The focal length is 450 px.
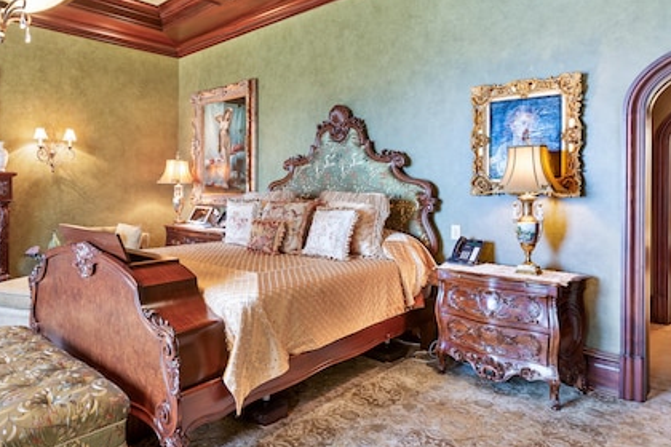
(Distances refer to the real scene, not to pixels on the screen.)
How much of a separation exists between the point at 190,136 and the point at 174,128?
14.3 inches

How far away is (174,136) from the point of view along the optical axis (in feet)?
20.5

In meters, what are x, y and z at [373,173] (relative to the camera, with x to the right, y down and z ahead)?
(0.33, -0.49, 4.27)

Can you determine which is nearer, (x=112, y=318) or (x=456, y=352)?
(x=112, y=318)

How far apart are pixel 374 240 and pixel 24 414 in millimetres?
2558

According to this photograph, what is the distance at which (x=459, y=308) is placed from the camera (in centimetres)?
331

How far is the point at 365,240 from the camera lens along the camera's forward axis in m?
3.66

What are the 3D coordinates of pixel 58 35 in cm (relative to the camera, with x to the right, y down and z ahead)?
(-336, -227, 495)

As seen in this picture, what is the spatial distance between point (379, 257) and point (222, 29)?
376 centimetres

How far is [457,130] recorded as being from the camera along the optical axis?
3.81m

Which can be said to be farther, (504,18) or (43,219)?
(43,219)

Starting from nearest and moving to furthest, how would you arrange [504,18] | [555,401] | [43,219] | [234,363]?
[234,363], [555,401], [504,18], [43,219]

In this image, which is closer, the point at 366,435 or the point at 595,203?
the point at 366,435

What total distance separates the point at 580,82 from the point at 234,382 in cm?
298

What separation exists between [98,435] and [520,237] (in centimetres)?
276

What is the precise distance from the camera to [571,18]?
3.26 metres

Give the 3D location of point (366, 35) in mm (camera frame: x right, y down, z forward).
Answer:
(286, -1820, 4269)

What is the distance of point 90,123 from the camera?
17.4 feet

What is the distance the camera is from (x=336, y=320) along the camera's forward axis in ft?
9.55

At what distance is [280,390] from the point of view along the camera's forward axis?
2.64 metres

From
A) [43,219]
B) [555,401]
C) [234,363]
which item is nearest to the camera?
[234,363]

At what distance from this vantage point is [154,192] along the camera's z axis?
6.09 meters

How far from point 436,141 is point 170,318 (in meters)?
2.72
